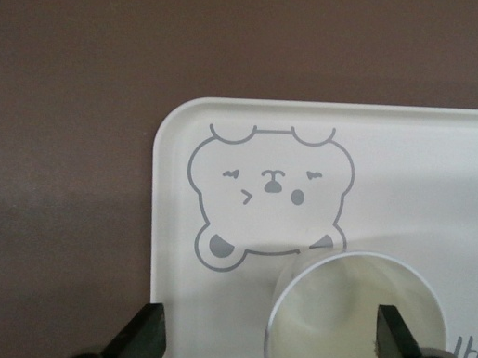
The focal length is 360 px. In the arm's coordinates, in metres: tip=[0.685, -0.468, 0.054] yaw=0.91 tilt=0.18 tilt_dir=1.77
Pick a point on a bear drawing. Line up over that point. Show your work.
Bear drawing: at (271, 195)
Where the gripper would land: (265, 294)
Error right in the picture ≈ 0.004 m
Error up in the picture ≈ 0.061 m
Picture right, in the arm's axes = (cos(yaw), sin(yaw)) = (cos(0.91), sin(0.91)) = (0.614, 0.790)
Picture up, in the arm's axes = (-sin(yaw), cos(yaw)) = (-0.790, 0.614)
Move = error right × picture right + error up × picture up = 0.004 × (0.614, 0.790) + 0.061 × (-0.790, 0.614) = (-0.046, 0.041) m
Target = tip + move = (0.685, -0.468) + (-0.046, 0.041) = (0.639, -0.427) m
Length of the move = √((-0.046)² + 0.041²) = 0.062 m
Lined up to begin with (within 0.02 m)? 0.062 ≥ 0.02, so no
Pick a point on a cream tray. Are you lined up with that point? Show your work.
Cream tray: at (476, 175)
Where the gripper would land: (265, 294)
Error right in the picture ≈ 0.142 m
Error up in the picture ≈ 0.072 m
Picture right, in the arm's axes = (cos(yaw), sin(yaw)) = (cos(0.91), sin(0.91)) = (0.614, 0.790)
Picture up, in the arm's axes = (-sin(yaw), cos(yaw)) = (-0.790, 0.614)
Move = error right × picture right + error up × picture up = 0.142 × (0.614, 0.790) + 0.072 × (-0.790, 0.614) = (0.030, 0.156) m
Target = tip + move = (0.685, -0.468) + (0.030, 0.156) = (0.715, -0.312) m
Length of the move = √(0.030² + 0.156²) = 0.159 m
Lined up (within 0.02 m)? 0.159 ≥ 0.02, so no
